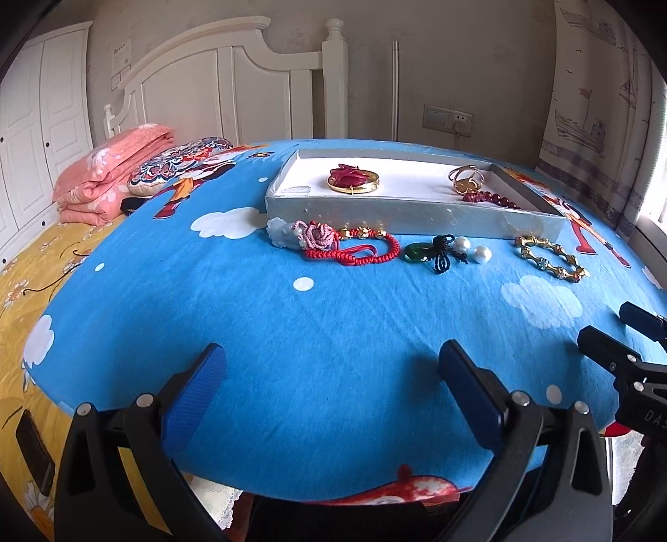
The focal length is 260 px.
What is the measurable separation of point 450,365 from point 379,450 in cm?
4.7

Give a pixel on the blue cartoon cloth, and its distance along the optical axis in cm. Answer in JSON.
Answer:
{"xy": [312, 334], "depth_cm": 13.0}

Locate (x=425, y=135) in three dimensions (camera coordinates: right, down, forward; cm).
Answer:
(32.5, -48.6, 76.6)

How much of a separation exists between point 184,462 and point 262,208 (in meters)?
0.227

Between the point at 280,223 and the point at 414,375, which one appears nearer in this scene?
the point at 414,375

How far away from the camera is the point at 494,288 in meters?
0.153

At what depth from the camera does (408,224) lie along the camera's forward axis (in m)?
0.195

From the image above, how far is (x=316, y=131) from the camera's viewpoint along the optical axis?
32.58 inches

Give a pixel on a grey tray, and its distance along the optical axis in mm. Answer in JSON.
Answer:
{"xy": [376, 213], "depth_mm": 189}

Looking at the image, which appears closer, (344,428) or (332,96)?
(344,428)

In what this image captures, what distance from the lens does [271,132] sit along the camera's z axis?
2.814ft

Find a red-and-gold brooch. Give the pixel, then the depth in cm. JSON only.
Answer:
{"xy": [352, 179], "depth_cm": 25.8}

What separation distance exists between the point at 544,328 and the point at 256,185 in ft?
1.084

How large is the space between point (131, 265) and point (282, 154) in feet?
1.078

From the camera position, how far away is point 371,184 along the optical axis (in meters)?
0.262

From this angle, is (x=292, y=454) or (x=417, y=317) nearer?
(x=292, y=454)

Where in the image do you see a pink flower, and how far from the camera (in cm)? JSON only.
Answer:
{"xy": [319, 236], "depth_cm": 17.0}

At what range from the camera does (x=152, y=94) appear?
0.813 m

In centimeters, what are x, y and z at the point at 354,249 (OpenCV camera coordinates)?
(1.5, -1.7, 17.9)

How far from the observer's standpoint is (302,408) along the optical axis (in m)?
0.098

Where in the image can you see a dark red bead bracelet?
[491, 200]

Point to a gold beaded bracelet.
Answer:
(550, 257)

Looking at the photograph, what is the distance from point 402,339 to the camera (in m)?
0.126
